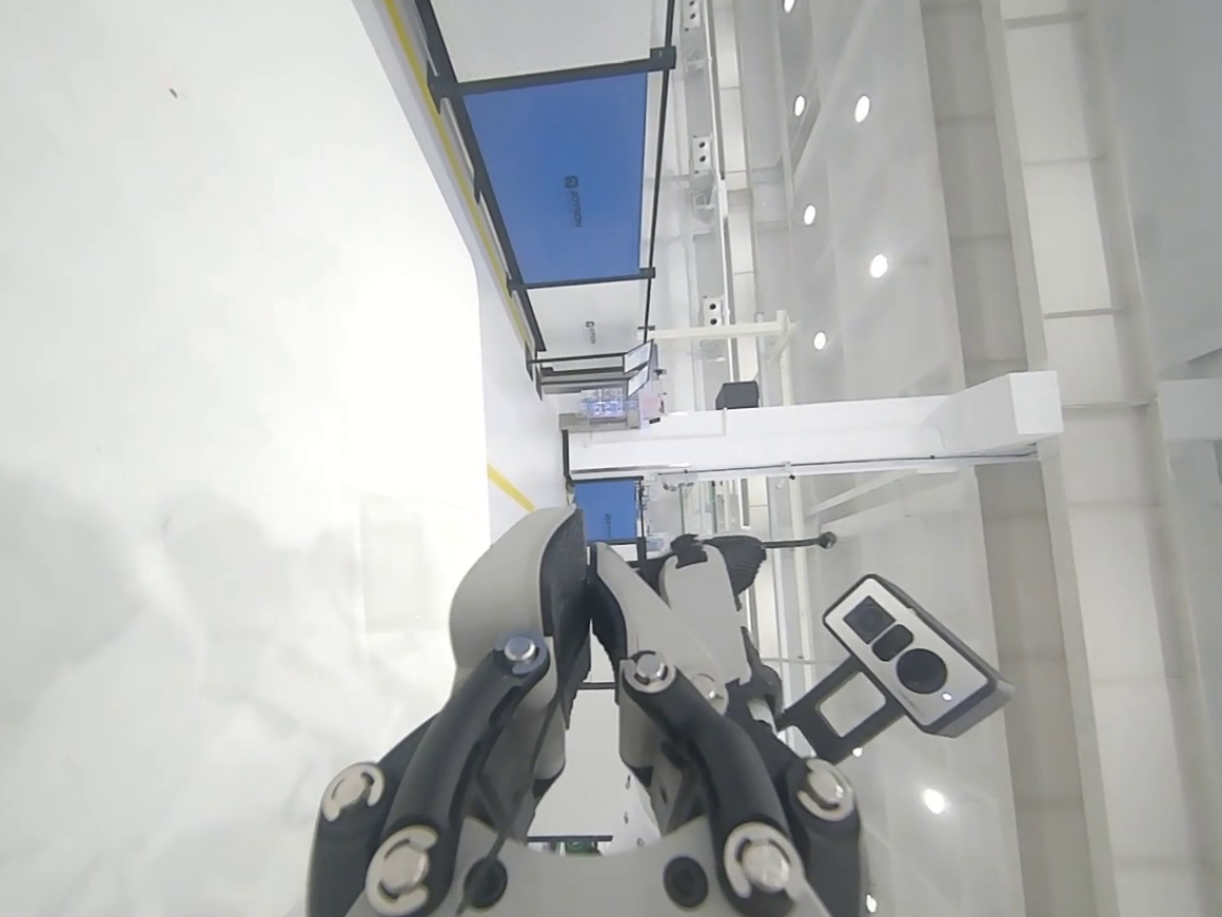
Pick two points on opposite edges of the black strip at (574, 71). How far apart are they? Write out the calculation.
Actual span ~ 78.4 cm
Endpoints: (434, 93), (675, 56)
Span in the image = sqrt((675 - 434)**2 + (93 - 56)**2) = 244 px
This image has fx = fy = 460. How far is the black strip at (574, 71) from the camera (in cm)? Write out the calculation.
Distance from the camera = focal length * actual span / span in the image = 460 * 78.4 / 244 = 147.8 cm
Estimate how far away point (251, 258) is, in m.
0.222
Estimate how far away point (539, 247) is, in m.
2.142
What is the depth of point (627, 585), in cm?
11.7
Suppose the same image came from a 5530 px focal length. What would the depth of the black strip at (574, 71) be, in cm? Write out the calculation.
Distance from the camera = focal length * actual span / span in the image = 5530 * 78.4 / 244 = 1776.9 cm
